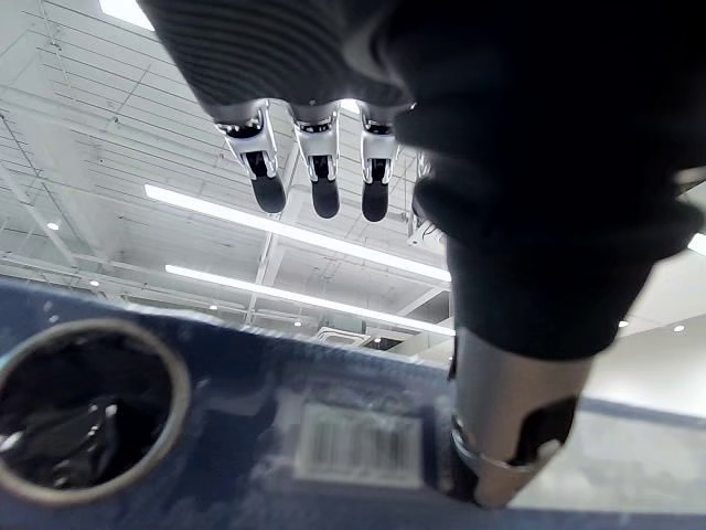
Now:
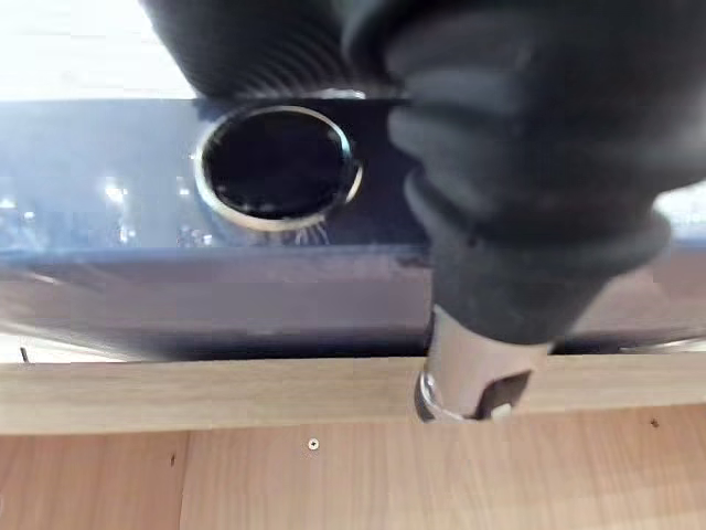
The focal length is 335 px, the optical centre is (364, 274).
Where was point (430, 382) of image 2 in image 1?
on the gripper
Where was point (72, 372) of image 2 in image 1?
out of view
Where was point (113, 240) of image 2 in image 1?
out of view
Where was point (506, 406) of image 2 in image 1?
on the gripper
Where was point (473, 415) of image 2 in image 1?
on the gripper
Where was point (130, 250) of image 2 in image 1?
out of view
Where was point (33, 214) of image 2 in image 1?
out of view
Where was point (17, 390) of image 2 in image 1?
out of view
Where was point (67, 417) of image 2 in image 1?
out of view
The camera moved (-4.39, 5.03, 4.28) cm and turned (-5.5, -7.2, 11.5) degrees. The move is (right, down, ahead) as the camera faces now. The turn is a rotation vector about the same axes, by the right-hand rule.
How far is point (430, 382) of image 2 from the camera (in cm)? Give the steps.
Same point in image 1: it moves with the camera, so can't triangulate
Estimated depth ~ 9.1 cm
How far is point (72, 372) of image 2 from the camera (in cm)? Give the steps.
Same point in image 1: out of view, so can't triangulate
Estimated depth ~ 10.0 cm
